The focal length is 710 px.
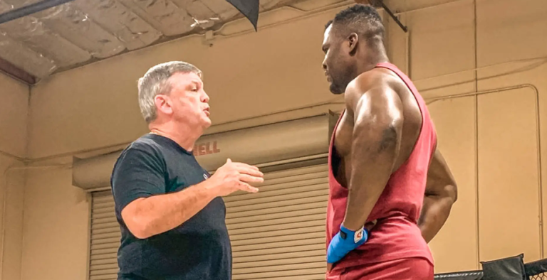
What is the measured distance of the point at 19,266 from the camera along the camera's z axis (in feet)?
19.5

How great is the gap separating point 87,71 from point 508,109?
354 centimetres

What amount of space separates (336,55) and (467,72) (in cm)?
255

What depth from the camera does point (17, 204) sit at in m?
6.04

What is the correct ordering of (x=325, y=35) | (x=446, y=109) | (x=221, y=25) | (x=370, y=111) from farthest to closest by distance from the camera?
1. (x=221, y=25)
2. (x=446, y=109)
3. (x=325, y=35)
4. (x=370, y=111)

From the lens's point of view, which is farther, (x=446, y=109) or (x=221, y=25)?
(x=221, y=25)

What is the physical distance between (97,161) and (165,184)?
3.57 metres

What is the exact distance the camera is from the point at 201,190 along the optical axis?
1.95 m

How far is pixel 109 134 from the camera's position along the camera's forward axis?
5.77 m

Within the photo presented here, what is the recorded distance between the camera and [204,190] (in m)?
1.95

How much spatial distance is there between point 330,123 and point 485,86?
0.99 m

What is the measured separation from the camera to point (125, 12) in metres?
5.30

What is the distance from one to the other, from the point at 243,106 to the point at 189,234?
3.23 metres

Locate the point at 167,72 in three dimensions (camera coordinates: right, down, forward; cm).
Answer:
(-35, -22, 230)

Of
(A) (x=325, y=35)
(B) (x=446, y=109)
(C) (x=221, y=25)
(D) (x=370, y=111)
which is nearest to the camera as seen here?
(D) (x=370, y=111)

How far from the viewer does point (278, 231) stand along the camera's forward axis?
4.90m

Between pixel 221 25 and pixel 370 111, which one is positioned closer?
pixel 370 111

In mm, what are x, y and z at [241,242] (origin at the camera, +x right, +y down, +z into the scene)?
(-230, 732, 5035)

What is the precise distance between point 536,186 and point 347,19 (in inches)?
95.1

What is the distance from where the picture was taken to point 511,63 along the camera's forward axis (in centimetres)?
431

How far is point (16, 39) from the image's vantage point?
5.71 m

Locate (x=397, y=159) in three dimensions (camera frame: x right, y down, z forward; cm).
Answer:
(33, 5, 190)

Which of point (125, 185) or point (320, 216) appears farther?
point (320, 216)
